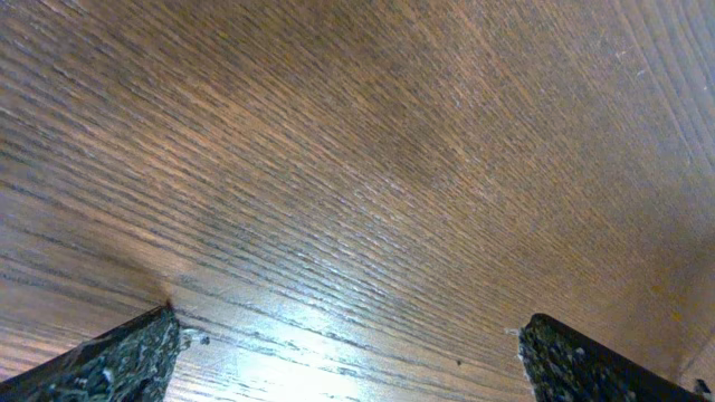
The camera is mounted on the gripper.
(1) Depth ordering question: the spot at pixel x=332, y=57 in front of the spot at pixel x=683, y=193 relative to the camera?
A. No
B. Yes
Solution: B
(2) Is the spot at pixel x=522, y=278 in excess of 37cm from the lens?
A. No
B. Yes
Solution: A
(3) Given the spot at pixel x=415, y=133 and the spot at pixel x=661, y=346, return the one closer to the camera.
A. the spot at pixel x=415, y=133
B. the spot at pixel x=661, y=346
Solution: A
(4) Is the spot at pixel x=492, y=30 out past 20cm from the camera?
A. No
B. Yes
Solution: A
(5) please estimate depth for the spot at pixel x=55, y=245
A. 17.7cm
B. 5.6cm
C. 12.0cm
D. 8.2cm
Solution: D
(6) Can you estimate how far the spot at pixel x=415, y=133 is from the spot at pixel x=522, y=278?
A. 2.0cm
B. 8.2cm
C. 4.1cm
D. 16.8cm
Solution: B
